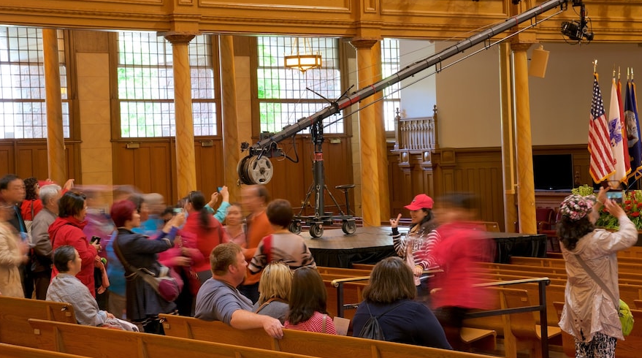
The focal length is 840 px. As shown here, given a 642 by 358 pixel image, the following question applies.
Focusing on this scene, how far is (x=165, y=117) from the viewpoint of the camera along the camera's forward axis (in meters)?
18.4

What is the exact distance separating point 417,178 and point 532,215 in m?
4.96

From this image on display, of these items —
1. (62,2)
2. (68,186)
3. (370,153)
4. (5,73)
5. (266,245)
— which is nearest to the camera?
(266,245)

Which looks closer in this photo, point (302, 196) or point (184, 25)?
point (184, 25)

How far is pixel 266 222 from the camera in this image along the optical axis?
240 inches

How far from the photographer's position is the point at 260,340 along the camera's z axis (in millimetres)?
4673

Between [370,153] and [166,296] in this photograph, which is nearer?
[166,296]

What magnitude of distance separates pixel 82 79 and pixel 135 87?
4.21 ft

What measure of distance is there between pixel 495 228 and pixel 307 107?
7541 millimetres

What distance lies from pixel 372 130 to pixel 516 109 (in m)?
2.73

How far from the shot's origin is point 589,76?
62.3 feet

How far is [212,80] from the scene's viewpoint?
1906cm

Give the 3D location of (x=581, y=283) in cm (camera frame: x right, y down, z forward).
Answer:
(169, 68, 553)

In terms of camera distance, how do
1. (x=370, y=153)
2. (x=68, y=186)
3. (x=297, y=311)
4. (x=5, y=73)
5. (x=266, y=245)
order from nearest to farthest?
(x=297, y=311) < (x=266, y=245) < (x=68, y=186) < (x=370, y=153) < (x=5, y=73)

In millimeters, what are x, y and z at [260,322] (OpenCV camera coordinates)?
(-316, 748, 4409)

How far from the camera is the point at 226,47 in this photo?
1615cm

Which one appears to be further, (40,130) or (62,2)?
(40,130)

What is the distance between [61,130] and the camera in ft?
47.5

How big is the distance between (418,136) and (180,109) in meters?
8.02

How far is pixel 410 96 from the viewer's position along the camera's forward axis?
19.4 m

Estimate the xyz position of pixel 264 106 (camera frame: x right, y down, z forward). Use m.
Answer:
(-1.32, -1.69, 19.59)

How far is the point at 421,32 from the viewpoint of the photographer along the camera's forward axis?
540 inches

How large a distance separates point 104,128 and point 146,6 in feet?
20.5
